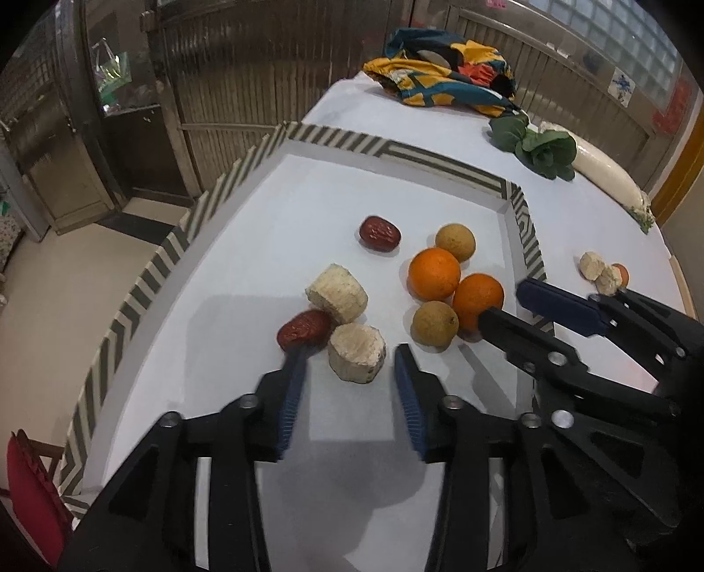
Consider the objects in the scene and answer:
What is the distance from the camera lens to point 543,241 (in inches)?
8.34

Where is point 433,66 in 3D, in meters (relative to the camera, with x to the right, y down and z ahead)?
(0.140, -0.364, 0.319)

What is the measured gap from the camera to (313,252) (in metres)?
0.174

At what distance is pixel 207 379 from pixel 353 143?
212 mm

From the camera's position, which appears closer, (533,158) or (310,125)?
(310,125)

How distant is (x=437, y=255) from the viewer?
0.488 ft

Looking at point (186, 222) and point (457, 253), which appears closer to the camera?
point (186, 222)

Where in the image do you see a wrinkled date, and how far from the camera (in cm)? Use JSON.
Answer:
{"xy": [305, 330], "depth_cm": 12.8}

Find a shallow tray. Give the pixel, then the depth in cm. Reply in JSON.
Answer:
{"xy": [440, 161], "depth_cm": 20.5}

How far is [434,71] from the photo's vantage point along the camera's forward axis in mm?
326

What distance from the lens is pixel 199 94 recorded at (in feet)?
1.996

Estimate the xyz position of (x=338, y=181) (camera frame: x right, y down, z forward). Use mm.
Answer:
(-9, -89, 216)

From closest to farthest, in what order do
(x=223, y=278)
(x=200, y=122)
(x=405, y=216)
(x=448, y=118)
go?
(x=223, y=278), (x=405, y=216), (x=448, y=118), (x=200, y=122)

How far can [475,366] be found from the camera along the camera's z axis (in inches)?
5.59

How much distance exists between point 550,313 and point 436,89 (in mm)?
385

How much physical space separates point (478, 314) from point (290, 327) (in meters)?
0.098

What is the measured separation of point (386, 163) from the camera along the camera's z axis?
8.64 inches

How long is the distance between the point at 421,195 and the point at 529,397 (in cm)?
17.6

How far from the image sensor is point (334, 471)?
0.351 ft
